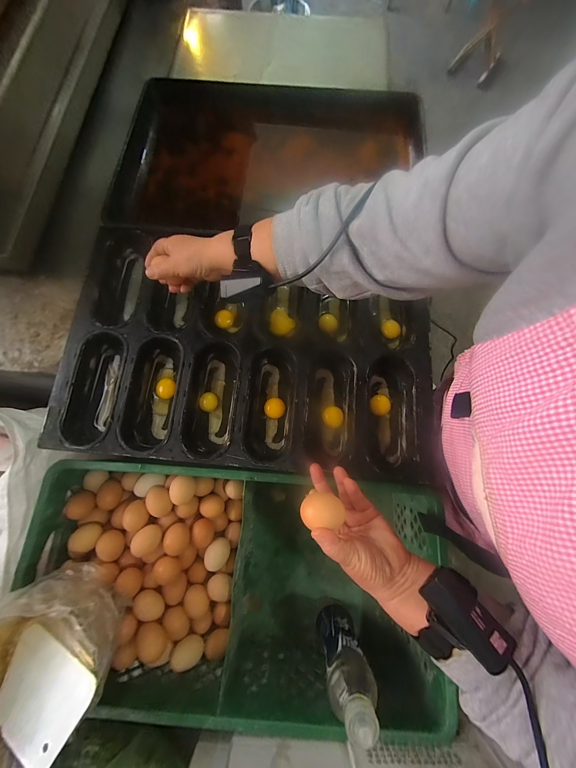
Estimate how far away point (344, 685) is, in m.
0.383
